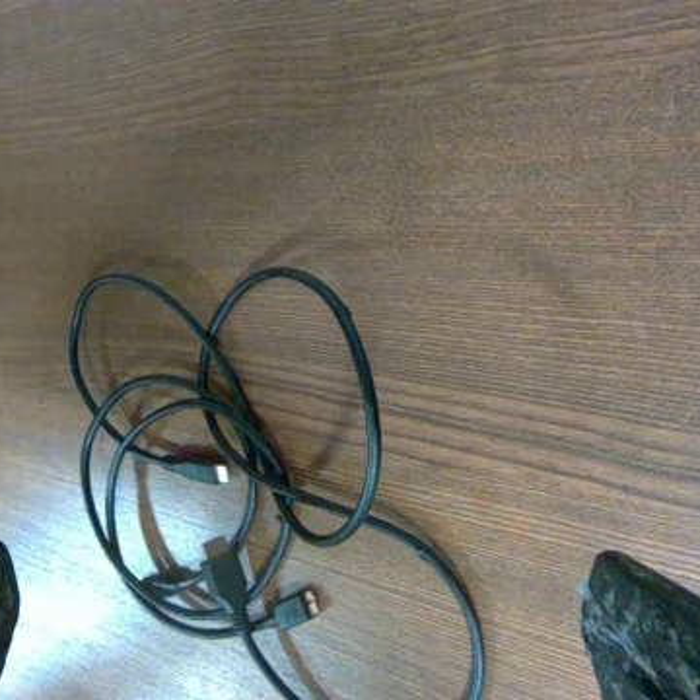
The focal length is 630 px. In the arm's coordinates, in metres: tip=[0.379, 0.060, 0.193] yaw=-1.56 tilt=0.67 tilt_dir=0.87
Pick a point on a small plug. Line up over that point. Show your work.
Small plug: at (296, 609)
Going straight down, the gripper lands at: (553, 428)
Gap right in the picture: about -0.126 m
Gap up in the picture: about -0.105 m
Picture right, in the arm's axes = (cos(yaw), sin(yaw)) = (cos(-1.56), sin(-1.56)) = (0.011, -1.000)
Picture up, in the arm's axes = (-sin(yaw), cos(yaw)) = (1.000, 0.011)
Move = gap right * picture right + gap up * picture up = -0.126 * (0.011, -1.000) + (-0.105) * (1.000, 0.011) = (-0.106, 0.125) m
Goal = tip + move = (0.379, 0.060) + (-0.106, 0.125) = (0.273, 0.185) m
Length of the move = sqrt((-0.106)^2 + 0.125^2) = 0.164 m
Lined up before the move (within 0.02 m)? 0.164 >= 0.02, so no
